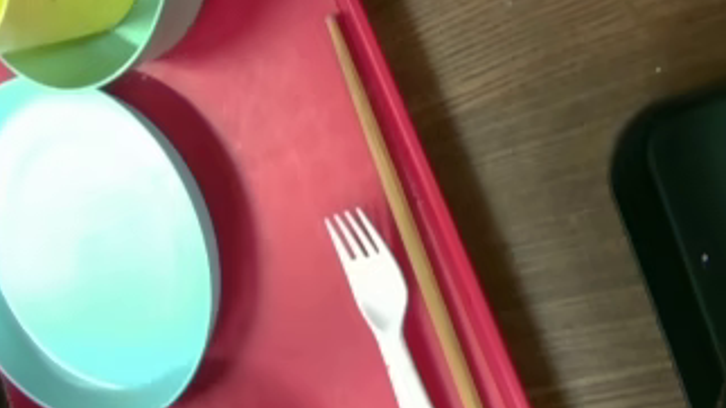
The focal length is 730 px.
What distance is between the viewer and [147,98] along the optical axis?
35.1cm

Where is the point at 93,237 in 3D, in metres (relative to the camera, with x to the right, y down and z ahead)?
(-0.141, 0.017, 0.384)

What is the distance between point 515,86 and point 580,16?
0.04 meters

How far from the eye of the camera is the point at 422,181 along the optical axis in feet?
0.95

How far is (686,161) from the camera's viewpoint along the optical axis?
0.26 metres

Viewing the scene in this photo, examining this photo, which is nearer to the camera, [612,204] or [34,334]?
[612,204]

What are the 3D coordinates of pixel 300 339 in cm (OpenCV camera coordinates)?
(-2.9, 6.2, 34.8)

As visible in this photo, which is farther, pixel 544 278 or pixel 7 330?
pixel 7 330

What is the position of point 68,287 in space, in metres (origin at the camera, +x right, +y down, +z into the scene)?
(-0.159, 0.045, 0.400)

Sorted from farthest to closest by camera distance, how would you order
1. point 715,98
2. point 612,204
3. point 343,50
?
point 343,50 → point 612,204 → point 715,98

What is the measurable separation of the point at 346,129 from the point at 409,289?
7.3cm

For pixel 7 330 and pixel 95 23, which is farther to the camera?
pixel 7 330

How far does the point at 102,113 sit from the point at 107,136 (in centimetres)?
1.2

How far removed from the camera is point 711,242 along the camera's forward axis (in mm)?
263

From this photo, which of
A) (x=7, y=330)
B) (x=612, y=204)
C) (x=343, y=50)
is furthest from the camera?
(x=7, y=330)

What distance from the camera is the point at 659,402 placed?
0.29 meters

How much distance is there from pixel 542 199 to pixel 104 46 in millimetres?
206

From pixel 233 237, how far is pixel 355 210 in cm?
6.7

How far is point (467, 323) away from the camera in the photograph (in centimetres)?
31.0

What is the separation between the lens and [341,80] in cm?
30.7

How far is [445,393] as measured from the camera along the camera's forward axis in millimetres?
320

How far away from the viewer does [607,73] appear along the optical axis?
0.27 m

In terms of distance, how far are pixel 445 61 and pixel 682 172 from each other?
0.320ft
